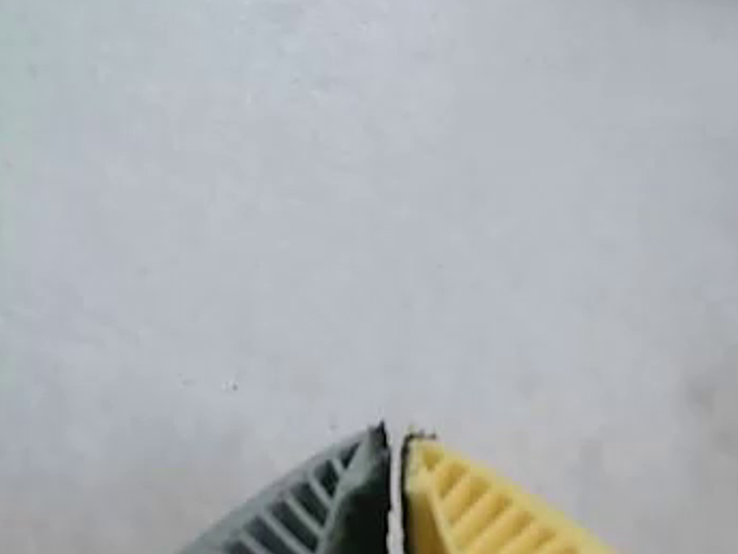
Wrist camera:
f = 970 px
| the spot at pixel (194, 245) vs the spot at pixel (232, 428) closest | The spot at pixel (232, 428) |
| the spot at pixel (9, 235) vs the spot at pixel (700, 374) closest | The spot at pixel (700, 374) |
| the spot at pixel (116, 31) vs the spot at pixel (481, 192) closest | The spot at pixel (481, 192) |
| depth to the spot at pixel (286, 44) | 35 centimeters |
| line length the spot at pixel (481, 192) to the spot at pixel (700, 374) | 9 centimeters |
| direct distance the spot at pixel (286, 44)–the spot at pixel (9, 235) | 12 centimeters |
